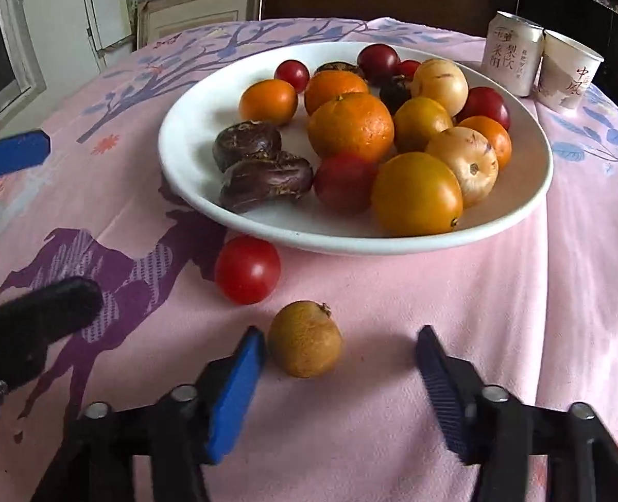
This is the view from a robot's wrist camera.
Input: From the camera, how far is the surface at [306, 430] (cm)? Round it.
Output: Roughly 11 centimeters
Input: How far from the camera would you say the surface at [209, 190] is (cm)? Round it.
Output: Roughly 16 centimeters
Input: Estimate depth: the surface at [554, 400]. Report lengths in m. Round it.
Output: Roughly 0.09 meters
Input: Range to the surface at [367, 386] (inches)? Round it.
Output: Roughly 4 inches
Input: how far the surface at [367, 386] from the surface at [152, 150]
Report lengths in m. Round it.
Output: Roughly 0.23 meters
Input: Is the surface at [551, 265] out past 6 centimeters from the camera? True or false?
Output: True
